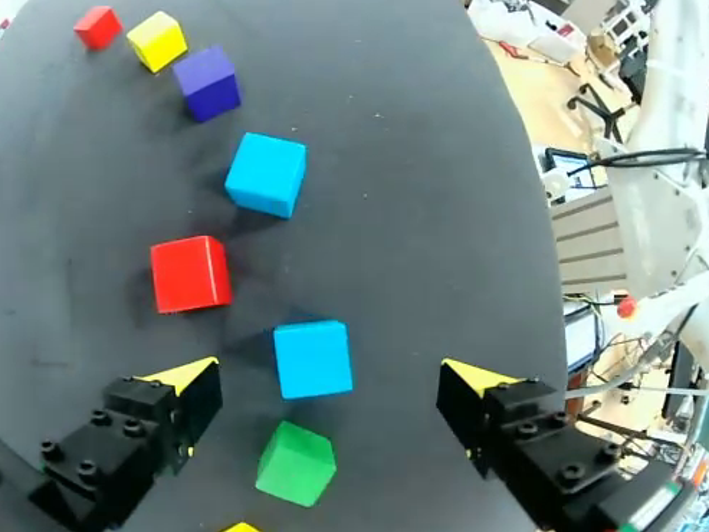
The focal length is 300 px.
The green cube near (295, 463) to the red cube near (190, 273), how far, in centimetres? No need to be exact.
10 centimetres

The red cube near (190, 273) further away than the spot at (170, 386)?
yes

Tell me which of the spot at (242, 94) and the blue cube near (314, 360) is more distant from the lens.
the spot at (242, 94)

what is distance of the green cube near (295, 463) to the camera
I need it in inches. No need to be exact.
5 inches

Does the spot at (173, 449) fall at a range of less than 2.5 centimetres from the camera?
no

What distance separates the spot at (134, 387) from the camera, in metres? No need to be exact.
0.06 metres

